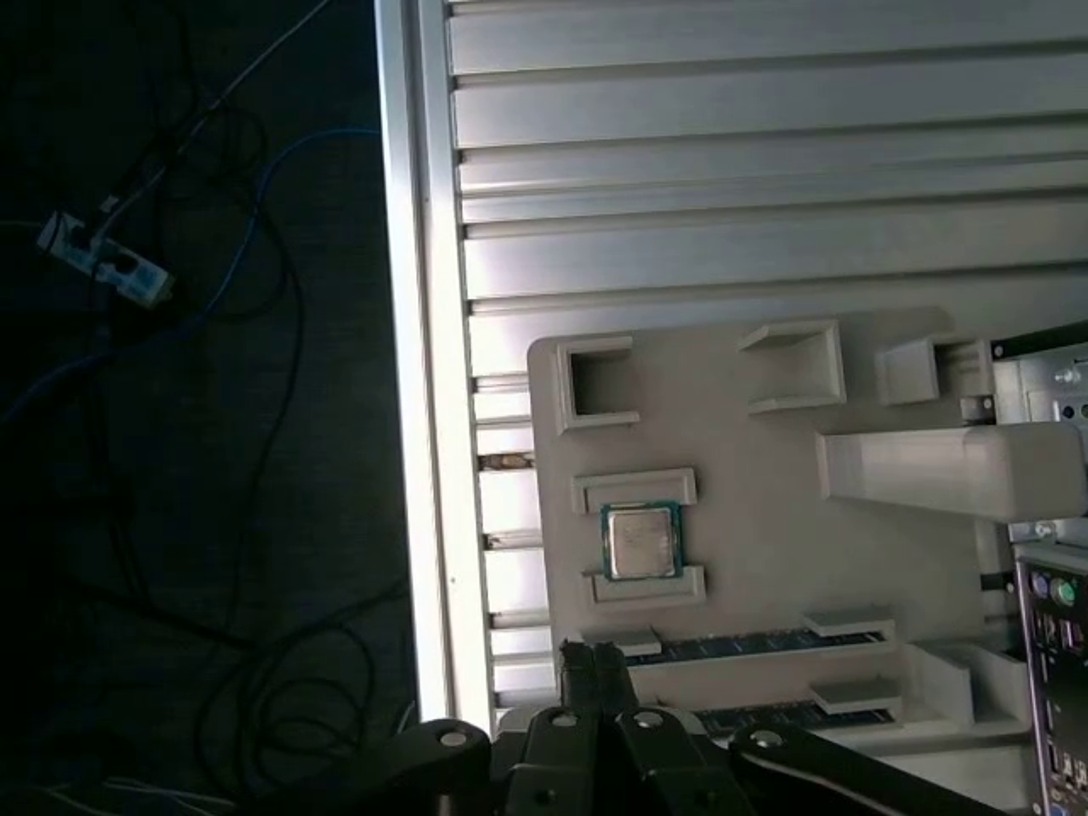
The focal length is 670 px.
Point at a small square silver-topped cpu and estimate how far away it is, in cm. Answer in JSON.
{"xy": [640, 534], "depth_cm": 32.2}
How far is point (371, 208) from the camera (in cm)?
118.8
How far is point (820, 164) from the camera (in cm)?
35.1
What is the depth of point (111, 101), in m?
1.18
